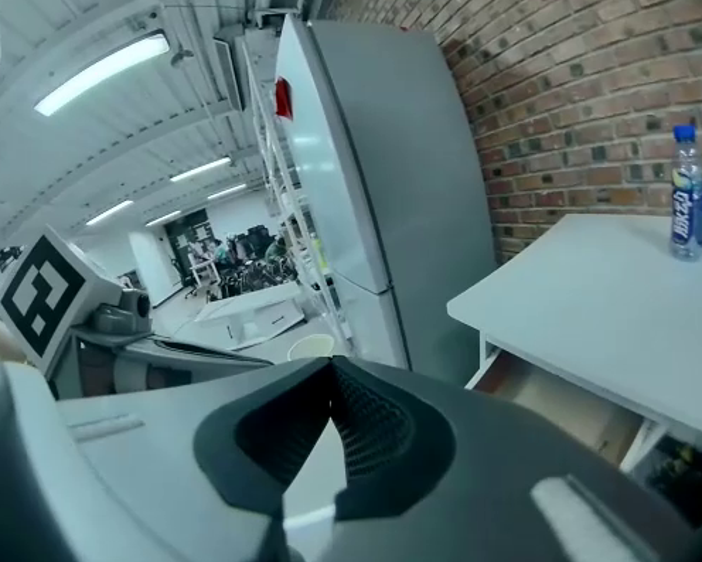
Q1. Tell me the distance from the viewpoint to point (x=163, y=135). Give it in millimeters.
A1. 1787 mm.

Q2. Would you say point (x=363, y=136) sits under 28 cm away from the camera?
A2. No.

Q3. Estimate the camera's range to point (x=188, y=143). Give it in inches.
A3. 93.0 in.

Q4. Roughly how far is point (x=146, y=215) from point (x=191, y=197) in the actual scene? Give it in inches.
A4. 37.9 in.

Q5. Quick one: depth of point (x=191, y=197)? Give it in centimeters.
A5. 298.0 cm.

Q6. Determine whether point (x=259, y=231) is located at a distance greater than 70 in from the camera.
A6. Yes.

